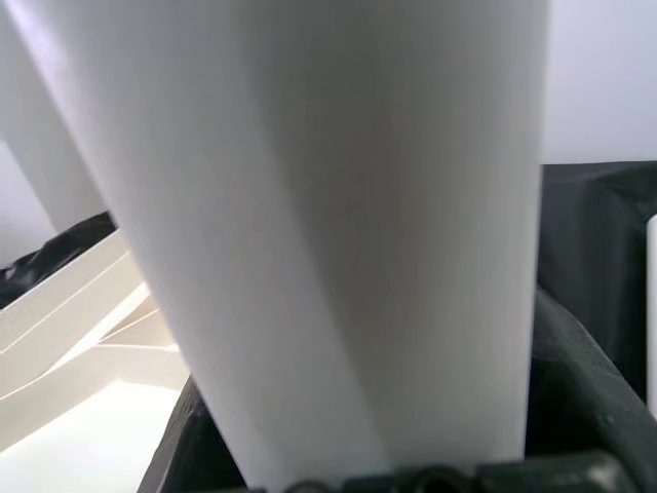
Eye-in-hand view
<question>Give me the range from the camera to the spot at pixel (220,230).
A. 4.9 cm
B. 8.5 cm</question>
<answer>A</answer>
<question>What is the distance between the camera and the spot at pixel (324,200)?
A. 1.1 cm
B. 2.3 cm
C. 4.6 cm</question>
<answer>C</answer>
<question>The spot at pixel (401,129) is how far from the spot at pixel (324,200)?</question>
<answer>1.1 cm</answer>
